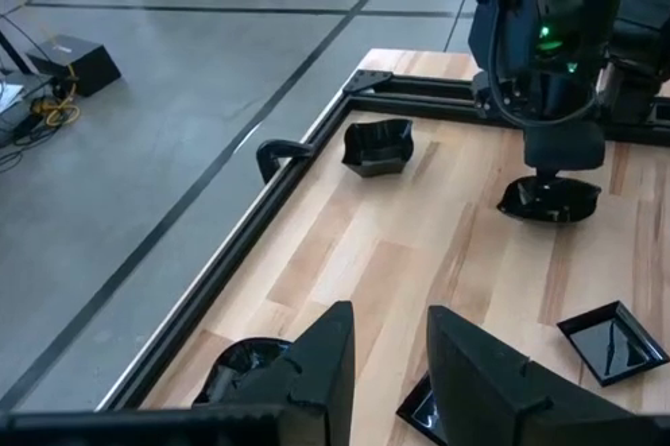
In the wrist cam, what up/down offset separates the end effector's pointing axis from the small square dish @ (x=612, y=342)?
down: 6 inches
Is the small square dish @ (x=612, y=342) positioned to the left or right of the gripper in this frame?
right
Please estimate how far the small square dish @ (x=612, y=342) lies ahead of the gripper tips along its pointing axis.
9 inches
